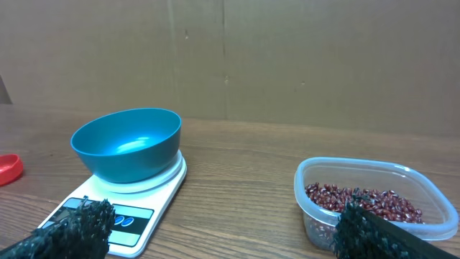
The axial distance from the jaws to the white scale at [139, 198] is 193 mm.
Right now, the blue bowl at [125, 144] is 397 mm from the gripper tips.
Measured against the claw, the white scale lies left.
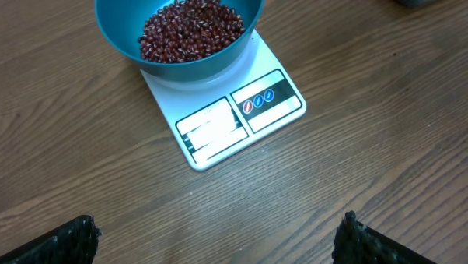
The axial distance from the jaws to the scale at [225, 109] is 208 mm.
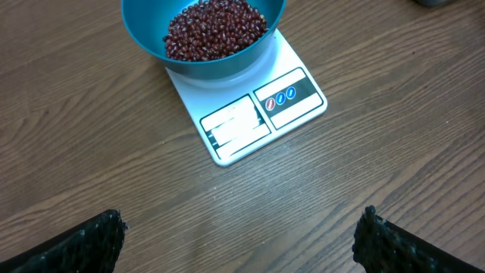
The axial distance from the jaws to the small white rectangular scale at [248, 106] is 208 mm.
